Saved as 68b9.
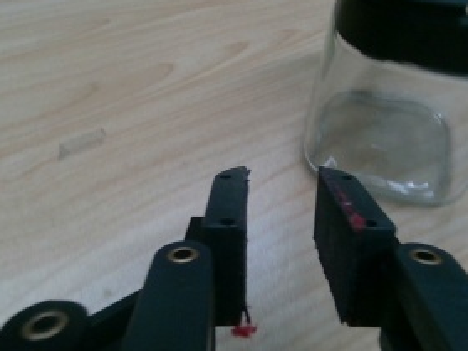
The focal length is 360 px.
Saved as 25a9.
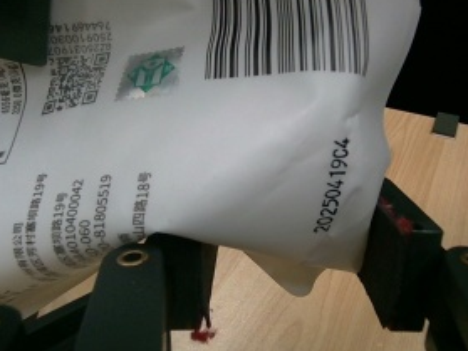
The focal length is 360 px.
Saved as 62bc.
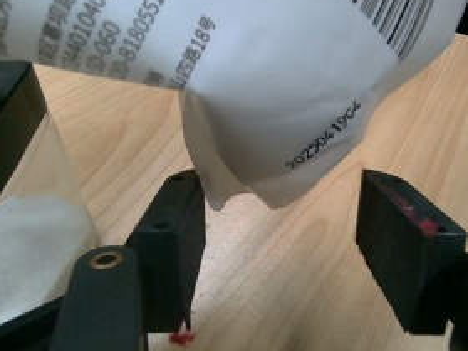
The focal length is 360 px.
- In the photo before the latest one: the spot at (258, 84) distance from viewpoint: 73 millimeters.
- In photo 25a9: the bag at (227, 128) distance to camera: 73 millimeters.
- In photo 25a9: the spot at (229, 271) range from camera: 218 millimeters.
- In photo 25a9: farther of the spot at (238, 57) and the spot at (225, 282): The spot at (225, 282).
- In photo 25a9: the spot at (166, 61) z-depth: 83 millimeters.
